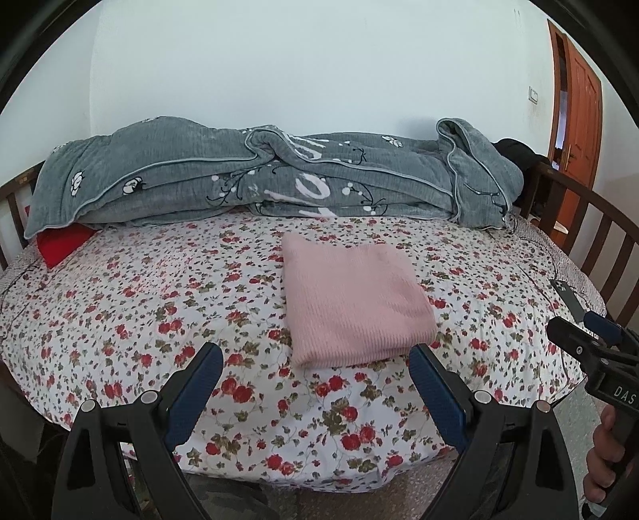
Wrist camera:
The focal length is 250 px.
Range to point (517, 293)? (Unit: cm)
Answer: Around 39.4 centimeters.
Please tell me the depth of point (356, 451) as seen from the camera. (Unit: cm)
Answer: The depth is 22.9 centimeters.
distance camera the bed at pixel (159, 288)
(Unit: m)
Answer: The bed at pixel (159, 288) sits about 0.394 meters away.
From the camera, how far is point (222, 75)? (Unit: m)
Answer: 0.649 meters or so.
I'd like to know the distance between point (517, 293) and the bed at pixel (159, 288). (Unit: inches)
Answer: About 28.5 inches apart.
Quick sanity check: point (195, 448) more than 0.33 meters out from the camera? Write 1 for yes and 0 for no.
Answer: 0
